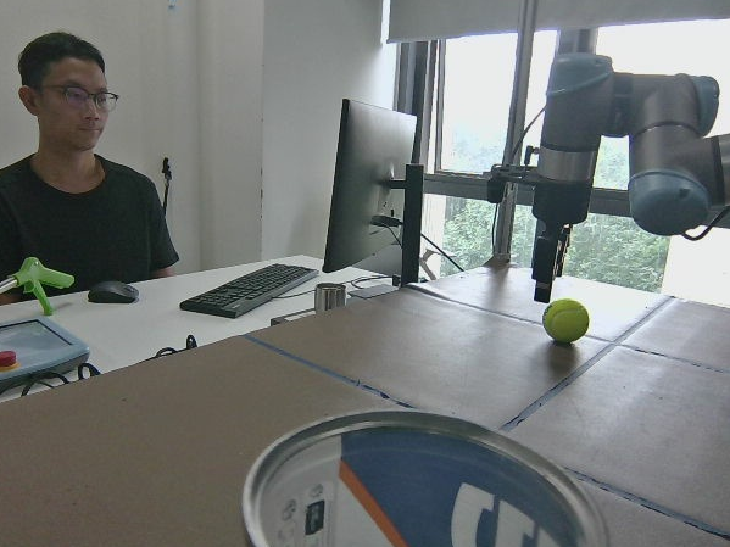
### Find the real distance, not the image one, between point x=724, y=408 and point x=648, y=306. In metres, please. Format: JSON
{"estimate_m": 0.46}

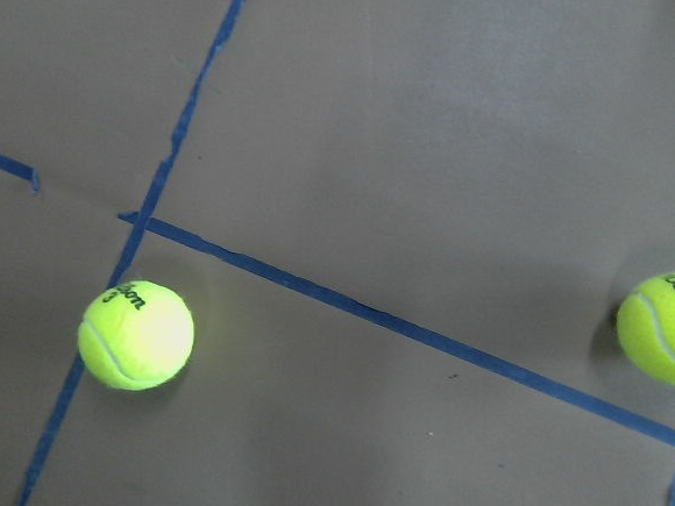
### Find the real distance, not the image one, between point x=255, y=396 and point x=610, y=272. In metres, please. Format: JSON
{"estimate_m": 0.26}

